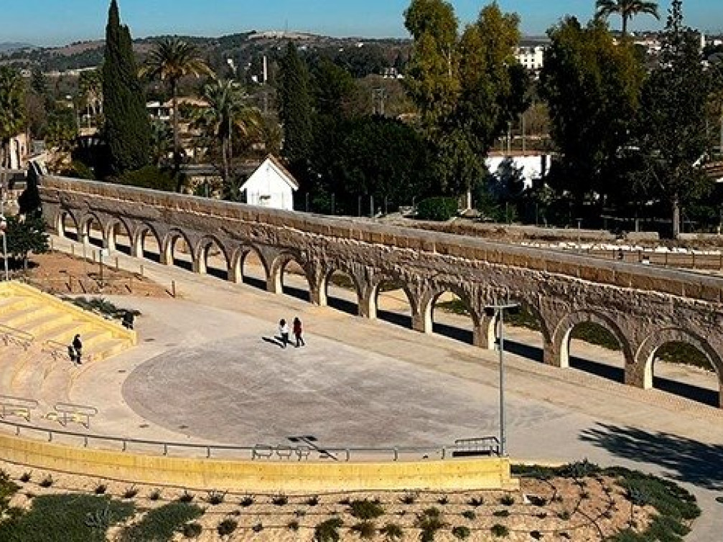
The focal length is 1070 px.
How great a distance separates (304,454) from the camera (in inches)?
1134

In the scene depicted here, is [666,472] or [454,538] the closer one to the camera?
[454,538]

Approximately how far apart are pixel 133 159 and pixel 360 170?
16.2m

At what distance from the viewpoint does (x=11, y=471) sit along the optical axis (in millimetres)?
27048

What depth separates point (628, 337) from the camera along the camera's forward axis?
36.6 m

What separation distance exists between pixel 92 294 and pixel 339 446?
2476 cm

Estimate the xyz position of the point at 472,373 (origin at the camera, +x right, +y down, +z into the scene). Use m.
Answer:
(4.06, 3.74, 38.85)

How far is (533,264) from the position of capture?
3979 centimetres

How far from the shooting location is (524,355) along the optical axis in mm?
41604

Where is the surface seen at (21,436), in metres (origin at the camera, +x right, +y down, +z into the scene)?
(-8.86, 4.31, 27.78)

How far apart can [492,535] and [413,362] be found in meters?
17.4

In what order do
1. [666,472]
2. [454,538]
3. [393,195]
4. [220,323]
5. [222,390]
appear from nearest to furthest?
[454,538] → [666,472] → [222,390] → [220,323] → [393,195]

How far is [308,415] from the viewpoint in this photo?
34.0 m

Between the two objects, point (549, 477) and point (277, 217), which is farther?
point (277, 217)

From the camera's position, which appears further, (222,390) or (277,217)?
(277,217)

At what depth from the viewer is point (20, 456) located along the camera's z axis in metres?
27.3

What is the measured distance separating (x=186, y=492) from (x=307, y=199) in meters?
49.4

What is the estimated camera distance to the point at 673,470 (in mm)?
28936

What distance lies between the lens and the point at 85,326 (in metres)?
43.5

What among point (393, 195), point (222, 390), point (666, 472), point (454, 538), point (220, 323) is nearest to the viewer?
point (454, 538)

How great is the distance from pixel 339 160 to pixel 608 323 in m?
35.0

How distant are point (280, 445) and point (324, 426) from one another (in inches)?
90.8

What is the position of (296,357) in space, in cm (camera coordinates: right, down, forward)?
(-254, 338, 4143)
